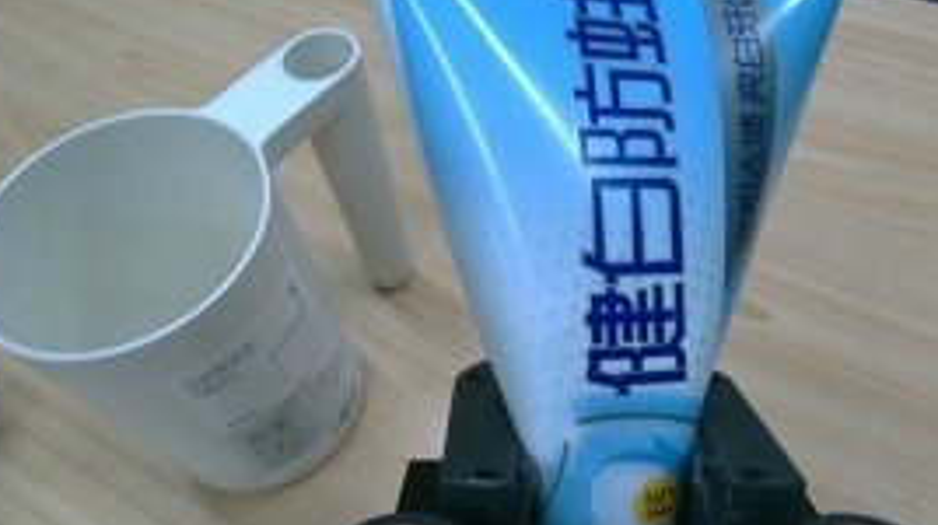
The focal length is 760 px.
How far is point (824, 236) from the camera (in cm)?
27.6
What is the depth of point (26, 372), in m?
0.284
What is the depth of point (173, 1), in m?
0.381
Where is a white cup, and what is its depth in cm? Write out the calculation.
Pixel: (141, 281)
Edges: (135, 112), (289, 477)
Size in pixels = sqrt((289 - 135)**2 + (477 - 112)**2) = 396 px
Physical size ~ 11.0 cm
Depth = focal length * physical size / size in pixels = 760 * 11.0 / 396 = 21.1 cm
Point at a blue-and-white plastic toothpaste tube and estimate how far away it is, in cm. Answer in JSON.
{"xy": [607, 68], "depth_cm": 7.4}
